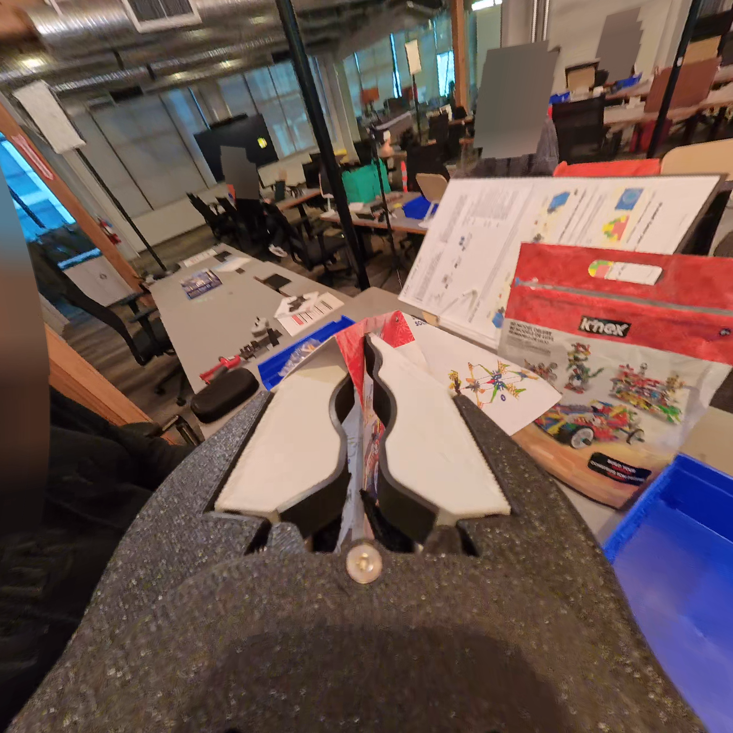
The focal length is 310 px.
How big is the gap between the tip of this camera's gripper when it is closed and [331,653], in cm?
12.3

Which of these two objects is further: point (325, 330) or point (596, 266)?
point (325, 330)

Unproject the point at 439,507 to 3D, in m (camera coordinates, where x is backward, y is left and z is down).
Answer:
(-0.065, -0.015, 0.030)

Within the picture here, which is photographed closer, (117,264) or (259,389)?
(259,389)

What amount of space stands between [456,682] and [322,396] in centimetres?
6.8

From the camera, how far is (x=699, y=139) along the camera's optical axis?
3.378 metres

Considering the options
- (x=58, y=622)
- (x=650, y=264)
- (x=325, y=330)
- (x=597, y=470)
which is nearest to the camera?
(x=58, y=622)

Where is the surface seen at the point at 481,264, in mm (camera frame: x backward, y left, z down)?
(-596, -223, -197)

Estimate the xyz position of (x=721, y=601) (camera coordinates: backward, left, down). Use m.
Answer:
(-0.368, -0.425, 0.282)

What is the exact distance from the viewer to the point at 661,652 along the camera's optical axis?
1.153ft

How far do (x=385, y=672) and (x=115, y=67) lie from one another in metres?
7.695

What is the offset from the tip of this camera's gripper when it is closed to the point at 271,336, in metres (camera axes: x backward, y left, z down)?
(-1.124, 0.396, -0.110)

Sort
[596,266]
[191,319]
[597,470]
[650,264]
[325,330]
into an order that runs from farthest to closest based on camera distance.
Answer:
[191,319], [325,330], [597,470], [596,266], [650,264]

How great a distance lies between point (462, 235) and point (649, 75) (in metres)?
7.107

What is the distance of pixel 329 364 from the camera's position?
0.109 metres

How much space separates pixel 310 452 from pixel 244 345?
132.7 centimetres

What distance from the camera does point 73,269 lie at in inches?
189.18

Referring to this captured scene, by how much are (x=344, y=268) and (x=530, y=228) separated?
10.438 ft

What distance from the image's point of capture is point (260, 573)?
0.163 feet

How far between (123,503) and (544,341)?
61.5cm

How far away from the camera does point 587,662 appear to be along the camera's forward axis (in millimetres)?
41

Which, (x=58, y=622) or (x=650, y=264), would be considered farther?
(x=650, y=264)

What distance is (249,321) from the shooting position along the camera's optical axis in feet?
4.842

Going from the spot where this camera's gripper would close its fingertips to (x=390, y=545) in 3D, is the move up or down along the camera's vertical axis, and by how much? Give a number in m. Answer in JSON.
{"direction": "down", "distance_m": 0.091}

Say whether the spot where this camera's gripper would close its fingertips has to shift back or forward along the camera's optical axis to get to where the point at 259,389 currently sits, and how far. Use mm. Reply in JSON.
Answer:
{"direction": "forward", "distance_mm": 752}

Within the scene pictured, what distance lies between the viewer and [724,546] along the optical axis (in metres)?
0.403

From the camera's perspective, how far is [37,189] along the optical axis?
482.0cm
